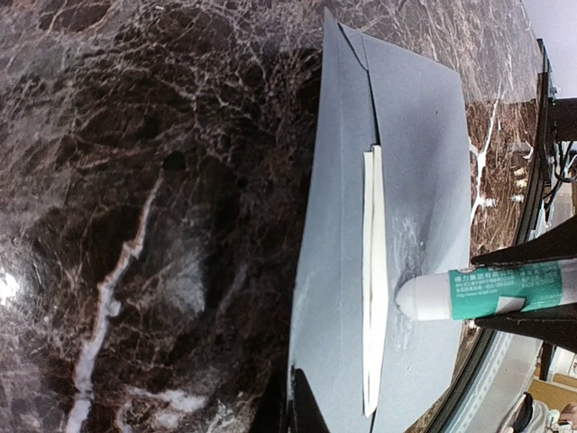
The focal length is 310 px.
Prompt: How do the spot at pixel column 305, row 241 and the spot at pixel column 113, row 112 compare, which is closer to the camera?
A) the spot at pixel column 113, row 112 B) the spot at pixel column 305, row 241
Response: A

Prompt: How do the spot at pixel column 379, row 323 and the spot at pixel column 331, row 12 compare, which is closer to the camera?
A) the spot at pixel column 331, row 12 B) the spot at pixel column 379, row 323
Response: A

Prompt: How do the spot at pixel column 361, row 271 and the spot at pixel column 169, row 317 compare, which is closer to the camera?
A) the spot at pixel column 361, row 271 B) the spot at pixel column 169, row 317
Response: B

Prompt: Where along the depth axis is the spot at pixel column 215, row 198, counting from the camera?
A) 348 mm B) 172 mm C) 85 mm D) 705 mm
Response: C

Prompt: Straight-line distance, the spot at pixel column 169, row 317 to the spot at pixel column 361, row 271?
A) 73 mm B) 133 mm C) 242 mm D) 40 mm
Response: A

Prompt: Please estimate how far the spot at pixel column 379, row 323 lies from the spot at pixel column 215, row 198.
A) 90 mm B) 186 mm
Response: A

